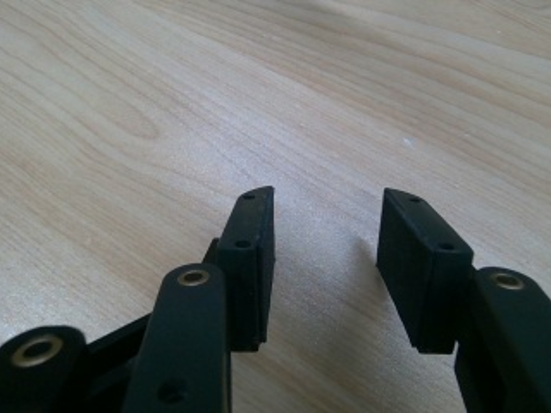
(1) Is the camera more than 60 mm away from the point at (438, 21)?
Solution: yep
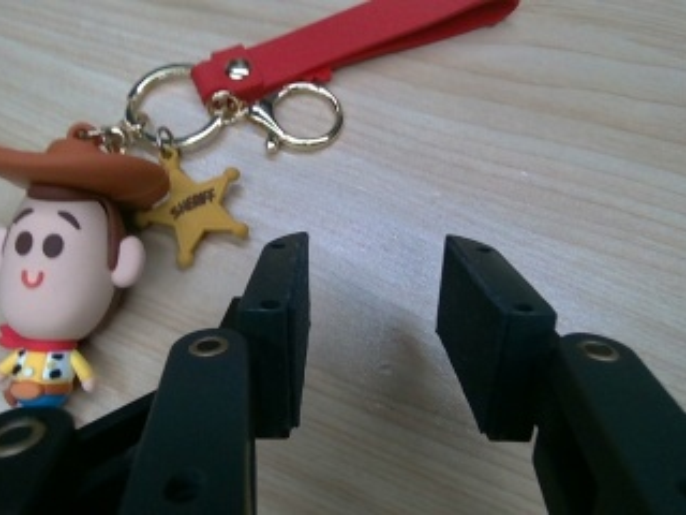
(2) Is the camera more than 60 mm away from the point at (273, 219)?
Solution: yep
